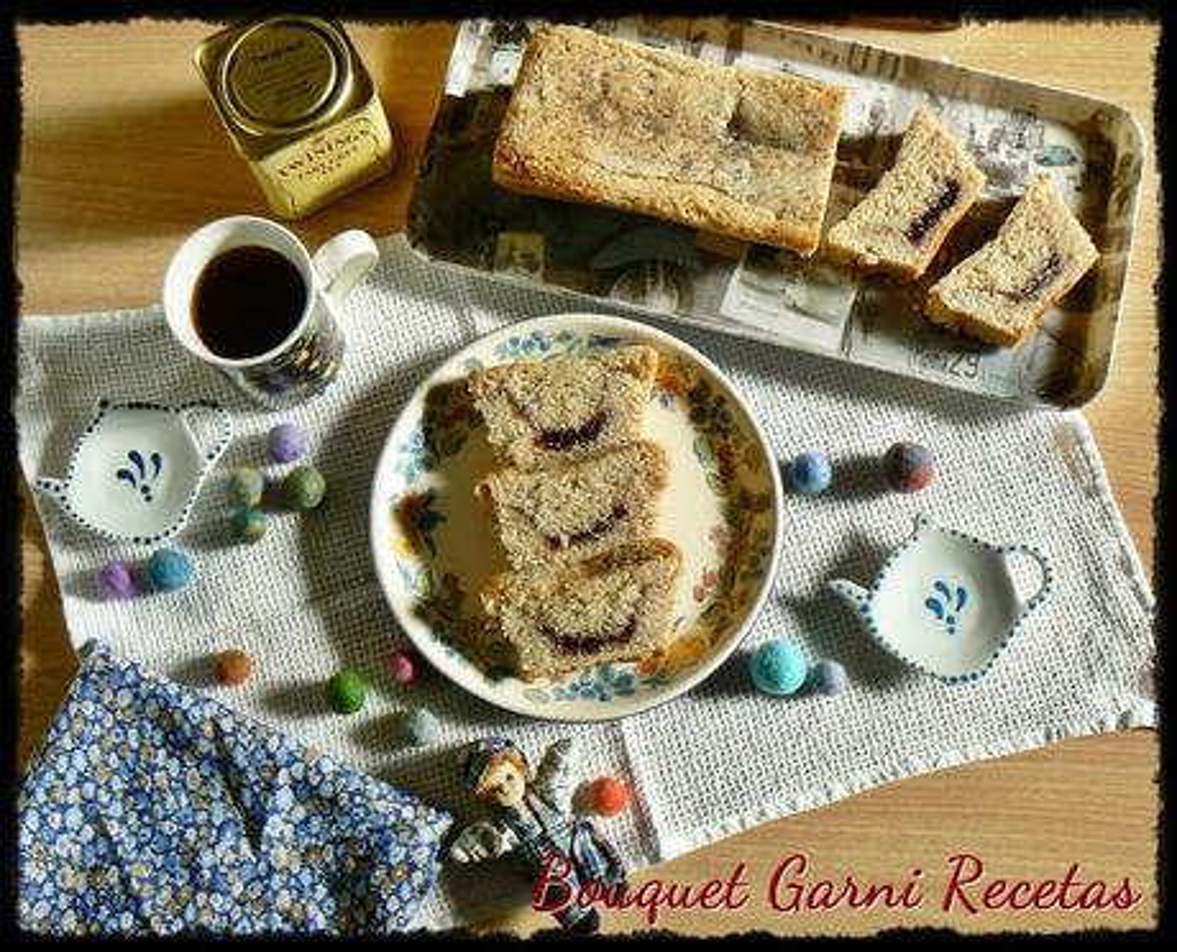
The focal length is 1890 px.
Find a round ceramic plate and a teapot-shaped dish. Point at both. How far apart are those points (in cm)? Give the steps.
Round ceramic plate: at (469, 551), depth ≈ 91.7 cm
Teapot-shaped dish: at (945, 600), depth ≈ 90.7 cm
Difference in the image plane ≈ 23.0 cm
Depth difference = 91.7 - 90.7 = 1.0 cm
Total distance = √(difference in the image plane² + depth difference²) = √(23.0² + 1.0²) = 23.0 cm
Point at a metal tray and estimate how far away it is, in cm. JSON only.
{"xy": [776, 275], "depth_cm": 92.7}
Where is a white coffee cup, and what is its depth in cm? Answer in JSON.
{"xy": [310, 328], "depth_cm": 87.4}
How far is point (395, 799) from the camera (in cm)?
88.3
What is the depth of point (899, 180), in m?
0.922
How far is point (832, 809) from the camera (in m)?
0.908
